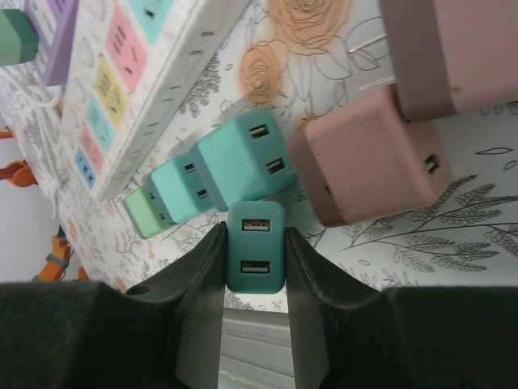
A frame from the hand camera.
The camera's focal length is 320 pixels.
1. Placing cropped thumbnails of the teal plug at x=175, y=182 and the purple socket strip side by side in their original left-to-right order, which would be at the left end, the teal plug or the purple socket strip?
The purple socket strip
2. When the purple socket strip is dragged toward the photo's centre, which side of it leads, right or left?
Right
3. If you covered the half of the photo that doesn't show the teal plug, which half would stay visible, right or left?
Left
